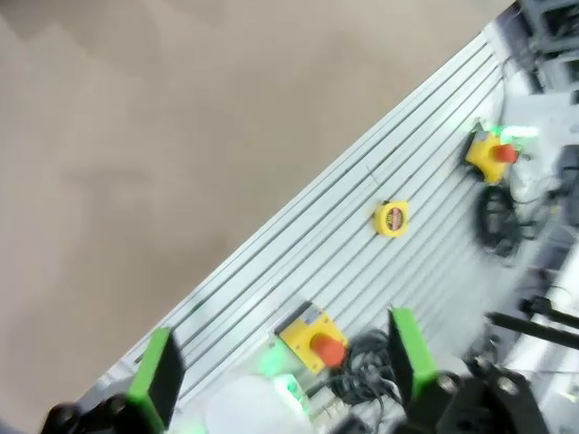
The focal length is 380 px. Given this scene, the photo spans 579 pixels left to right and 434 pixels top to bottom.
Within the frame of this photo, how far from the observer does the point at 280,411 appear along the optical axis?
0.478 meters

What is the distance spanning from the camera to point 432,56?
482 mm

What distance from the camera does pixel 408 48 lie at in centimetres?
46.2

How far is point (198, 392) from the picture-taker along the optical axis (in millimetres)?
528

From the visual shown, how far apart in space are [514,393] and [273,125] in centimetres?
34.9

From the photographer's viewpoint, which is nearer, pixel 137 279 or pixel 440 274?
pixel 137 279

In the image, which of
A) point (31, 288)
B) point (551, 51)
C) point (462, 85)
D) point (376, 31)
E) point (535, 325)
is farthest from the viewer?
point (551, 51)

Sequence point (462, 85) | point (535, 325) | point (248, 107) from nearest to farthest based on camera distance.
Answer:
point (248, 107) < point (535, 325) < point (462, 85)

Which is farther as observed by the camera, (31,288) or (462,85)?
(462,85)

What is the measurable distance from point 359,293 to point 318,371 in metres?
0.159

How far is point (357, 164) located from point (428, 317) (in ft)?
1.159

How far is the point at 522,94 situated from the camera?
71.0 centimetres

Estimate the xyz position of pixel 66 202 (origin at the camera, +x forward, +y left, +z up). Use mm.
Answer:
(314, 207, 14)

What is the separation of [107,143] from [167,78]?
8.5cm

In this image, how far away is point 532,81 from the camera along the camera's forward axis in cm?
200.0

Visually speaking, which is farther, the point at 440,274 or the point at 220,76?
the point at 440,274

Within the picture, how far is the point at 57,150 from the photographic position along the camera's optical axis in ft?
1.002

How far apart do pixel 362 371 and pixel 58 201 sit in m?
0.545

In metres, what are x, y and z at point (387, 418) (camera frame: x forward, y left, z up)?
(0.680, -0.200, -0.406)

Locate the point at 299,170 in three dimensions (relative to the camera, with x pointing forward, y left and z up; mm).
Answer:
(412, -11, 51)

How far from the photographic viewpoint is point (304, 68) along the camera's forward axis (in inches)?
15.84

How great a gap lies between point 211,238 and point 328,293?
289 millimetres

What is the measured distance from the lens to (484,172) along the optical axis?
682 mm
